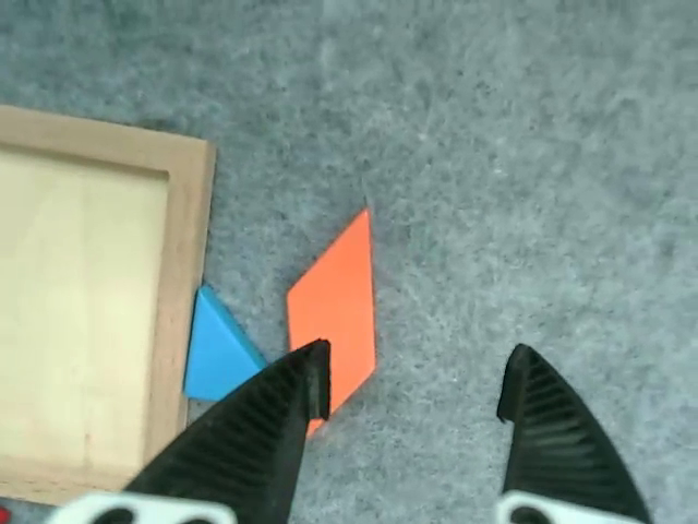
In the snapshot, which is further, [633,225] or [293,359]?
[633,225]

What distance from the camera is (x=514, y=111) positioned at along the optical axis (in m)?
0.144

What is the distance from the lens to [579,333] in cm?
15.6

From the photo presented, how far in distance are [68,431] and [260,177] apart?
104 millimetres

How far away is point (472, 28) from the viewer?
140mm

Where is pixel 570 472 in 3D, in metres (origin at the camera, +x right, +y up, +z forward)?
(0.035, -0.035, 0.083)

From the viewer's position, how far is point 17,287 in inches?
5.98

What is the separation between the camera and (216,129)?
14.5 cm

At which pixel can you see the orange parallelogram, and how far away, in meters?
[333,311], 0.147 meters

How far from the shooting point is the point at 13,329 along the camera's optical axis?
0.154m

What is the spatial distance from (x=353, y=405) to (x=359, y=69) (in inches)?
4.09

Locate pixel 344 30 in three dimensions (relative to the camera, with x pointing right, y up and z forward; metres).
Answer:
(-0.005, 0.066, 0.140)

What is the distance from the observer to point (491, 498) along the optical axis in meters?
0.166

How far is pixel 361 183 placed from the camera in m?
0.148

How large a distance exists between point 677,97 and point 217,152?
0.445 feet

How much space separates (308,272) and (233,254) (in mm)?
25
